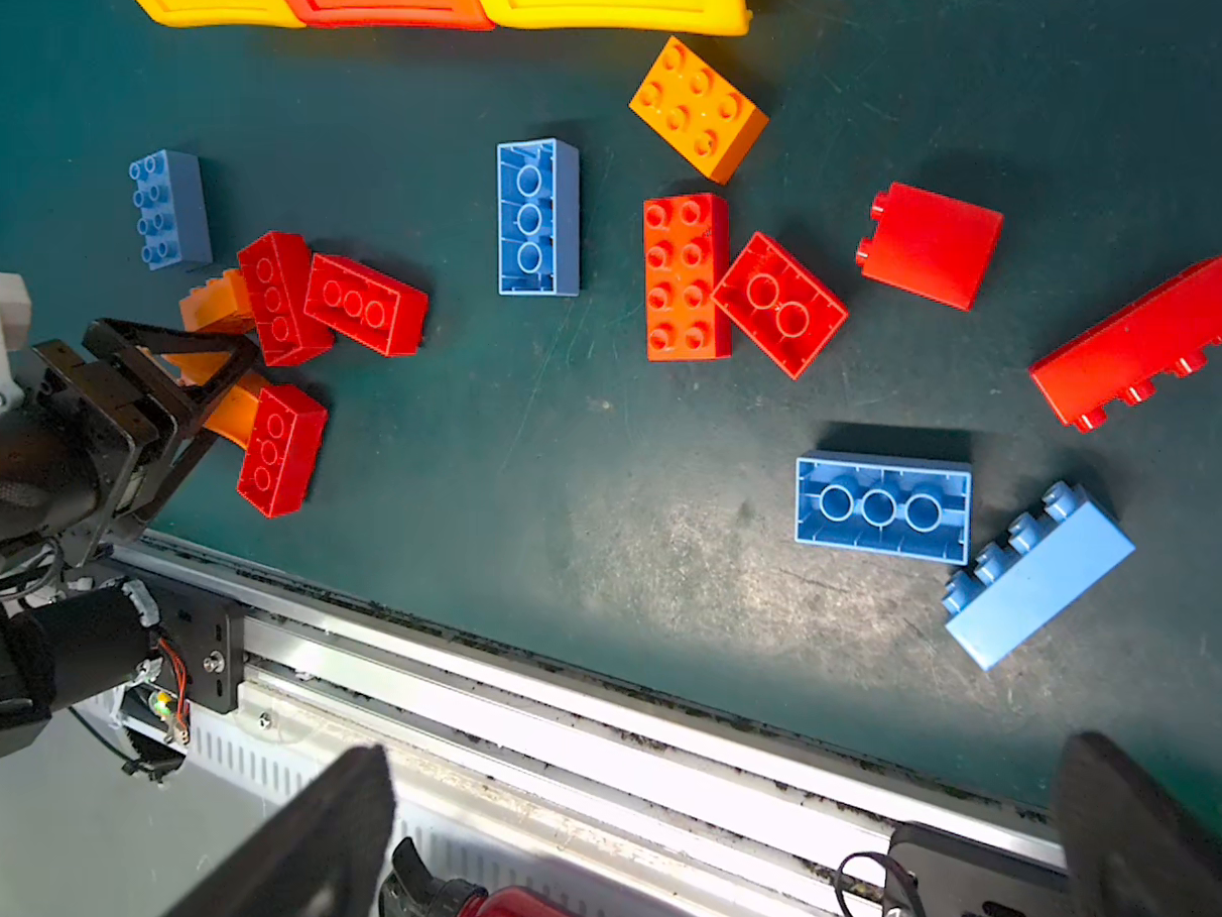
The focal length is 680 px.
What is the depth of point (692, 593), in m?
0.310
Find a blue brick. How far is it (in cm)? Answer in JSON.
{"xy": [1027, 579], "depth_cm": 22.5}
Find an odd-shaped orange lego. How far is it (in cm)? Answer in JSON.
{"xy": [691, 104], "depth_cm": 27.6}
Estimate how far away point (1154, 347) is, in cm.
20.7
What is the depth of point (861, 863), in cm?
28.7
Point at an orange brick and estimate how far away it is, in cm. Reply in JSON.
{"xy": [214, 310], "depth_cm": 38.2}
